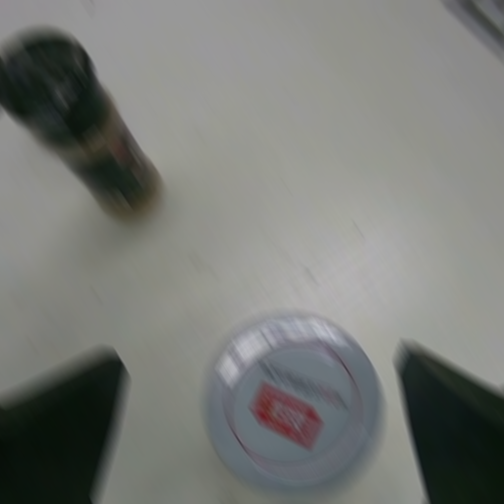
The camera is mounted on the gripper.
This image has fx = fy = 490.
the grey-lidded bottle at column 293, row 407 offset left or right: right 0.011 m
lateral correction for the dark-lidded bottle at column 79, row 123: left 0.077 m
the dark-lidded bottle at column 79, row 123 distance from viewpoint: 0.201 m
